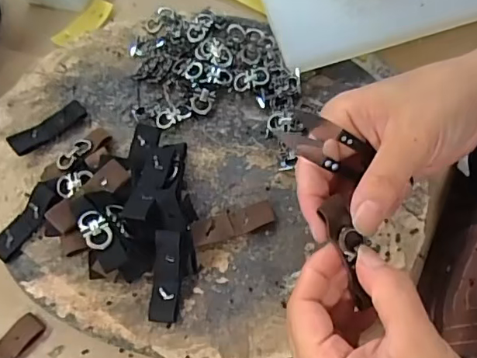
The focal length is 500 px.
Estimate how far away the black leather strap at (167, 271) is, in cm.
34.9
